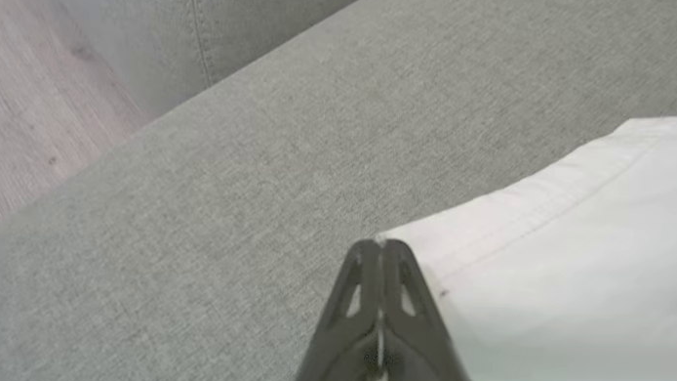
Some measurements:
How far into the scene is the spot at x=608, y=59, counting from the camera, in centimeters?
19.4
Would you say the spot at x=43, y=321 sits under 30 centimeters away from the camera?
Yes.
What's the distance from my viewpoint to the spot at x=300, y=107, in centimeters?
20.8
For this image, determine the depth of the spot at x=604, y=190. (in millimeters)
150
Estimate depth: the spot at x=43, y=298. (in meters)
0.178
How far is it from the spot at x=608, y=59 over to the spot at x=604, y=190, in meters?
0.075
